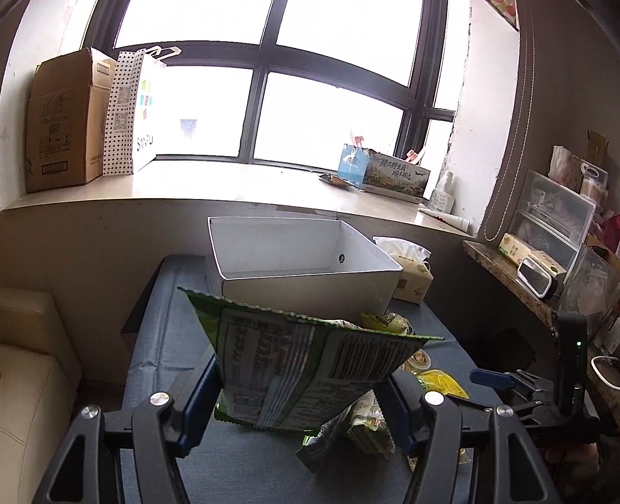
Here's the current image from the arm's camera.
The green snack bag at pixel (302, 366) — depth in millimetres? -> 77 millimetres
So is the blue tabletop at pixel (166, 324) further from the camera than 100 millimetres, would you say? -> yes
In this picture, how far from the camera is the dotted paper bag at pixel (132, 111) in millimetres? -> 539 millimetres
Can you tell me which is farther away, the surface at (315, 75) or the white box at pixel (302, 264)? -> the surface at (315, 75)
